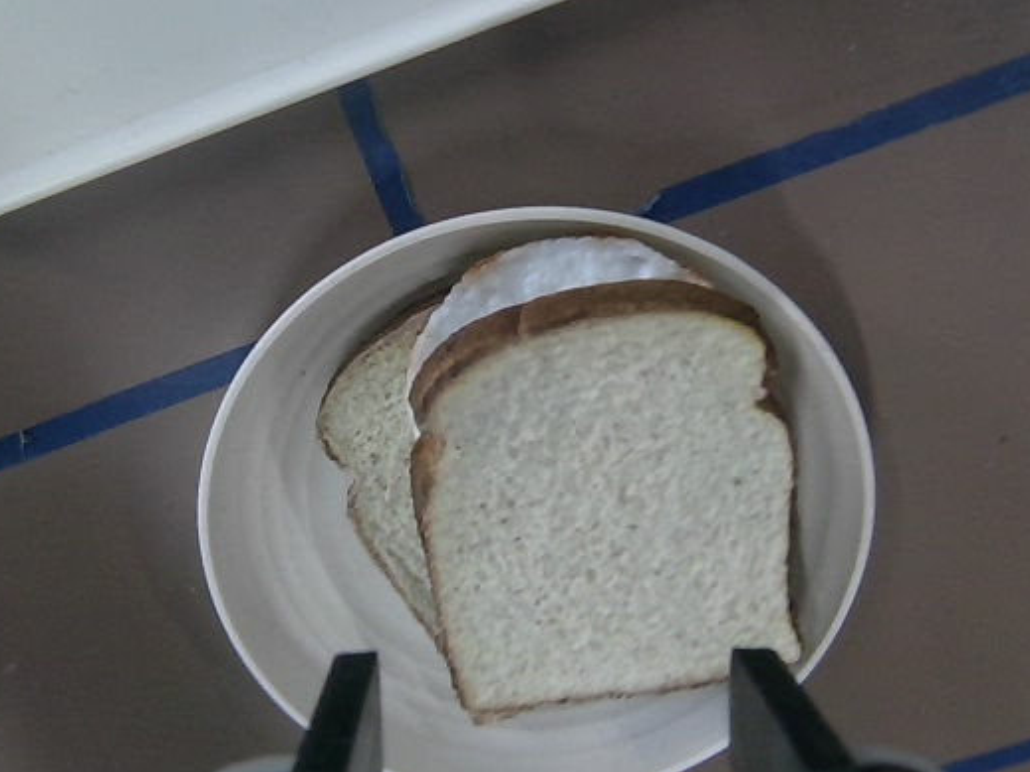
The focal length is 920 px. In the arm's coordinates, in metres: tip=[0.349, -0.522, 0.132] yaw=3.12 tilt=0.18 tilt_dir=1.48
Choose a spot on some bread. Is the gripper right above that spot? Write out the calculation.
Bread: at (602, 465)
Where the gripper would land: (532, 484)
Error right in the image ~ 0.019 m
Error up in the image ~ 0.005 m
Image right, in the arm's axes = (cos(yaw), sin(yaw)) = (cos(3.12), sin(3.12)) = (-1.000, 0.022)
Image up, in the arm's axes = (-sin(yaw), cos(yaw)) = (-0.022, -1.000)
Move = error right * image right + error up * image up = 0.019 * (-1.000, 0.022) + 0.005 * (-0.022, -1.000) = (-0.019, -0.005) m
New position = tip + move = (0.349, -0.522) + (-0.019, -0.005) = (0.330, -0.527) m
Length of the move = sqrt((-0.019)**2 + (-0.005)**2) = 0.01965 m
Lined up (within 0.02 m)? 0.01965 < 0.02, so yes
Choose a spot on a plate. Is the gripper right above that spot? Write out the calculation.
Plate: at (302, 594)
Where the gripper would land: (532, 484)
Error right in the image ~ -0.073 m
Error up in the image ~ -0.054 m
Image right, in the arm's axes = (cos(yaw), sin(yaw)) = (cos(3.12), sin(3.12)) = (-1.000, 0.022)
Image up, in the arm's axes = (-sin(yaw), cos(yaw)) = (-0.022, -1.000)
Move = error right * image right + error up * image up = -0.073 * (-1.000, 0.022) + (-0.054) * (-0.022, -1.000) = (0.074, 0.052) m
New position = tip + move = (0.349, -0.522) + (0.074, 0.052) = (0.423, -0.470) m
Length of the move = sqrt(0.074**2 + 0.052**2) = 0.090 m
Lined up (within 0.02 m)? 0.090 >= 0.02, so no
